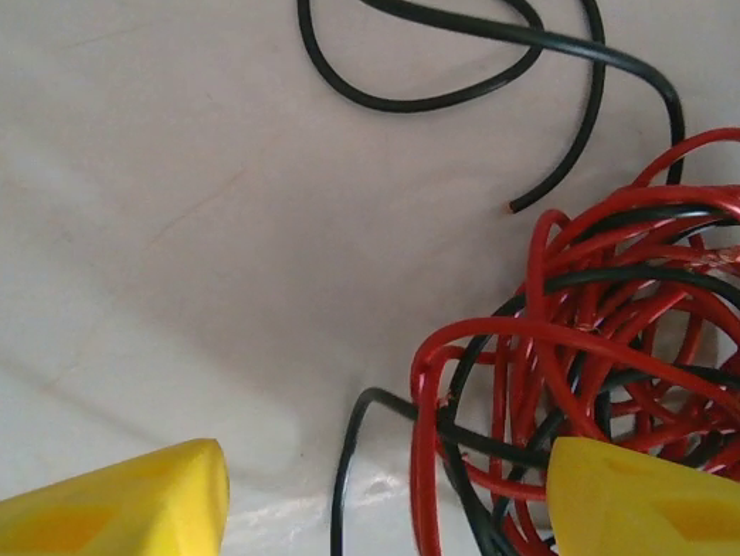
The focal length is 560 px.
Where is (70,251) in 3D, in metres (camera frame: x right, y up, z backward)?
(-0.074, 0.006, -0.137)

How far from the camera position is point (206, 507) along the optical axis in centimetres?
8.7

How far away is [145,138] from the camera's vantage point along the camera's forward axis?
0.14m

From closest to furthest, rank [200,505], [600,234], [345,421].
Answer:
[200,505] < [600,234] < [345,421]

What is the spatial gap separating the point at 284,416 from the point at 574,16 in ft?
0.43

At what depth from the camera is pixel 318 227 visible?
143mm

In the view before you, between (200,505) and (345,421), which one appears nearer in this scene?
(200,505)

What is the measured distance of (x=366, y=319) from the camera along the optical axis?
0.15 meters

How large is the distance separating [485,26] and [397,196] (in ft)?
0.16

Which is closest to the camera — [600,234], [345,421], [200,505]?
[200,505]

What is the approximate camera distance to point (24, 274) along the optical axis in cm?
13.6

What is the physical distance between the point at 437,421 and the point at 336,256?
0.05 meters

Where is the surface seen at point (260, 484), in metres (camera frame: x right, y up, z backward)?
(-0.029, -0.054, -0.148)

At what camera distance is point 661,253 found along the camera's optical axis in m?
0.13

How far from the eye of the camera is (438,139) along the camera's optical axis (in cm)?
14.3

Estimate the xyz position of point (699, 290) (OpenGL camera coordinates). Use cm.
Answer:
(7.6, -0.3, -12.7)

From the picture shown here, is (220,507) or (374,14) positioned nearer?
(220,507)

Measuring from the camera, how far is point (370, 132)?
0.14 m

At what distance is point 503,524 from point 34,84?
0.16m

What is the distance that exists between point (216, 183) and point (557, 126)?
0.09 m

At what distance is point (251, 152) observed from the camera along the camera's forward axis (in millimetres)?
139

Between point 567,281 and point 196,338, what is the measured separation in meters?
0.09
